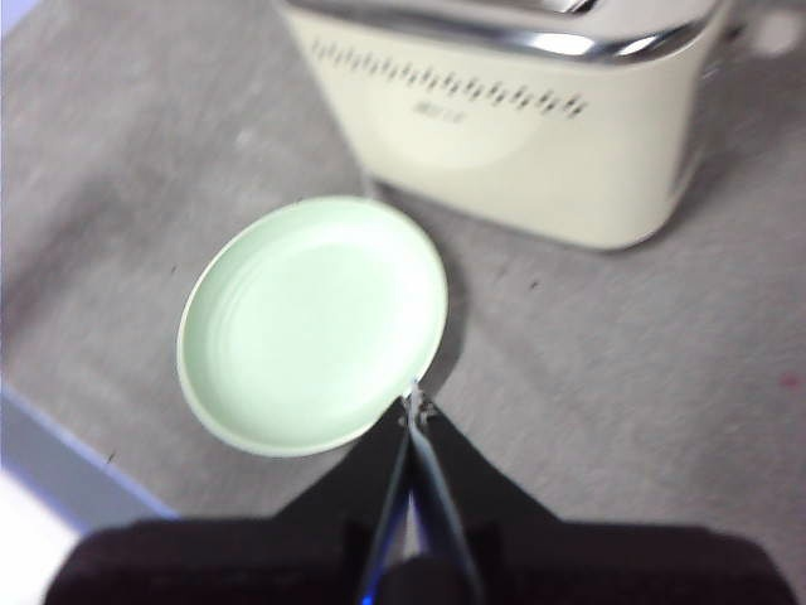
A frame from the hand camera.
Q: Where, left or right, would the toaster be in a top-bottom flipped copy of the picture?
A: right
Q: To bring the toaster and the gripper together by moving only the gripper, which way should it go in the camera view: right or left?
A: right
